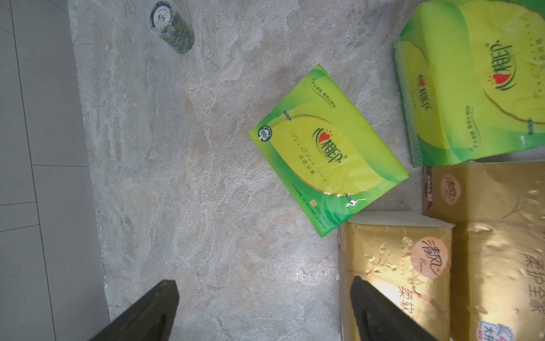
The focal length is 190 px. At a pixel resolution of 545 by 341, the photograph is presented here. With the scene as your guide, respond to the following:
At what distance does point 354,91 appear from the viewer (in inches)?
9.11

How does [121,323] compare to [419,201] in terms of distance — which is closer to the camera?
[121,323]

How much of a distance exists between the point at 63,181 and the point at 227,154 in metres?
0.322

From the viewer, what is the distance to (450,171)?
171 mm

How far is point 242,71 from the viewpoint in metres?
0.266

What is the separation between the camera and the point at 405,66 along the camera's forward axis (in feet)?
0.632

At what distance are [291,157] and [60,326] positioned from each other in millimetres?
479

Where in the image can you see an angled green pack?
[327,153]

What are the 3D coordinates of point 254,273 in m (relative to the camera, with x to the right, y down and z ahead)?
(-0.017, 0.127, 0.272)

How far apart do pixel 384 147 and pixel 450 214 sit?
84 millimetres

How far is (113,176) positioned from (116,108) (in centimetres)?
11.0

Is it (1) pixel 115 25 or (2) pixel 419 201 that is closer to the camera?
(2) pixel 419 201

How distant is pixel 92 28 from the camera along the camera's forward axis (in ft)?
1.083

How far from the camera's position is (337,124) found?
17.6 cm

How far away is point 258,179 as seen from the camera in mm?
266

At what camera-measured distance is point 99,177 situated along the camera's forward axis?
341 mm

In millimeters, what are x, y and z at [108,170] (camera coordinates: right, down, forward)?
(-278, -12, 335)

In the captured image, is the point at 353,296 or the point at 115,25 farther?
the point at 115,25
